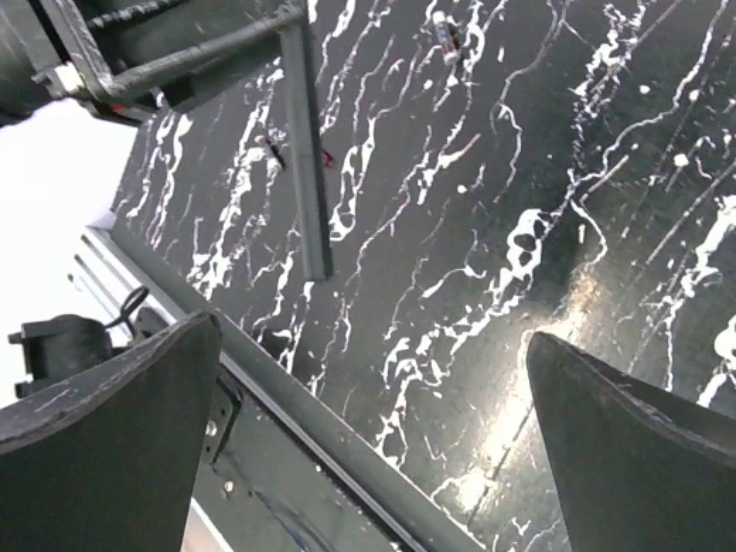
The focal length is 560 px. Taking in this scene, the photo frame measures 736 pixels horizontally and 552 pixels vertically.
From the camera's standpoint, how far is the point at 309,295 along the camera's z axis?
0.465 meters

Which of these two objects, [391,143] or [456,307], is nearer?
[456,307]

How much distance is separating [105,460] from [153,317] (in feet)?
1.783

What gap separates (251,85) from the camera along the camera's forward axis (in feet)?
1.816

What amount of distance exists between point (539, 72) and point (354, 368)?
0.809 feet

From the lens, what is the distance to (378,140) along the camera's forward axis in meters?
0.438

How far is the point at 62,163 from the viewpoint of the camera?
687 mm

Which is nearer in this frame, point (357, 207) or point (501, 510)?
point (501, 510)

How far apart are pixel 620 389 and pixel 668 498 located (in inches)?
0.96

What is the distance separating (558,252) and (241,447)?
324 millimetres

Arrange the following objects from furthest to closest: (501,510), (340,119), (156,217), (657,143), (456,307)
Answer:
(156,217)
(340,119)
(456,307)
(501,510)
(657,143)

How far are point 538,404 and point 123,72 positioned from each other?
182 mm

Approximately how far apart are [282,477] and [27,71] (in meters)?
0.347

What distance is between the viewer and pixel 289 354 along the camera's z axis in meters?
0.472

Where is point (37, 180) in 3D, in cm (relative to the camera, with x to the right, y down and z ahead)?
(-40.4, -11.7, 67.8)

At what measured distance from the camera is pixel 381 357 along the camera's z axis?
0.410 m

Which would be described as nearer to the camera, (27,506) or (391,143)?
(27,506)

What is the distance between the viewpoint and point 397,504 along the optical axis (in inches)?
15.43

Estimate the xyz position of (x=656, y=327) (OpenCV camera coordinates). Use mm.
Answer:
(156, 28, 296)

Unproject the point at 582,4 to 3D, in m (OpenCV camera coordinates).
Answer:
(0.135, -0.171, 0.344)

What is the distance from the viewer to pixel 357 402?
419 millimetres

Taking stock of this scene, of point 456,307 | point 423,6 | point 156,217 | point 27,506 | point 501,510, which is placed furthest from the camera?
point 156,217

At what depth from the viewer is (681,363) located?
28.6 cm
